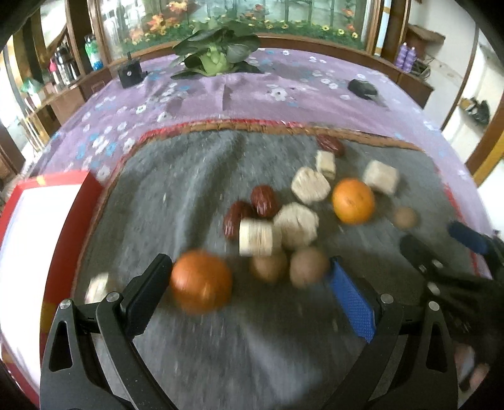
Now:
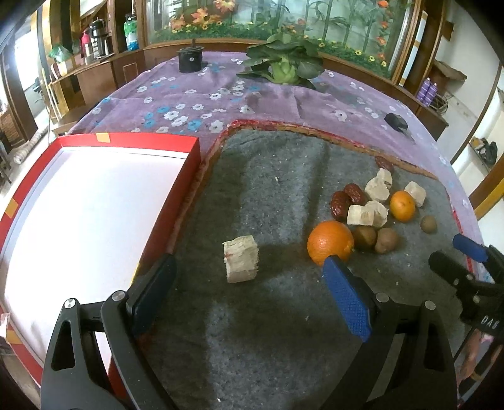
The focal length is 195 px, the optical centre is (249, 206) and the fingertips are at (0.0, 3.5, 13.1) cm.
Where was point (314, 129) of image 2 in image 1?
[229, 120]
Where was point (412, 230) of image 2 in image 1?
[375, 232]
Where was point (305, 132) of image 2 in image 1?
[214, 128]
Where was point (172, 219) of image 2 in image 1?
[70, 258]
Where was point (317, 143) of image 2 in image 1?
[226, 138]
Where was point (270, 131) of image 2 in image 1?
[172, 137]
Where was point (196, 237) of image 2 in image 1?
[88, 275]
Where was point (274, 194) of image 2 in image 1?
[158, 218]
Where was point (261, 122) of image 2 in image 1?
[167, 129]
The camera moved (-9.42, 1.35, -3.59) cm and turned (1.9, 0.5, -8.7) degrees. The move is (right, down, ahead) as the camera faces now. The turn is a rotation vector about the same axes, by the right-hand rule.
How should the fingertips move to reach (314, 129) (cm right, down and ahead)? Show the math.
Same point in image 1: (229, 120)
Lens distortion: too large to triangulate
Depth ≈ 23.1 cm
Right of the camera ≈ 8.5 cm
Down from the camera ≈ -10.0 cm
Offset = (right, down, depth) − fingertips = (8.5, -10.0, 23.1) − (0.0, 3.5, 13.1) = (8.5, -13.5, 10.0) cm
Would the fingertips close on that exact spot? no
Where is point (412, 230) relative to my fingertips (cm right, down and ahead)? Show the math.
Same point in image 1: (375, 232)
Lens distortion: too large to triangulate
Depth ≈ 16.7 cm
Right of the camera ≈ 19.0 cm
Down from the camera ≈ 2.9 cm
Offset = (right, down, depth) − fingertips = (19.0, 2.9, 16.7) − (0.0, 3.5, 13.1) = (19.0, -0.6, 3.6) cm
Would the fingertips close on that exact spot? no
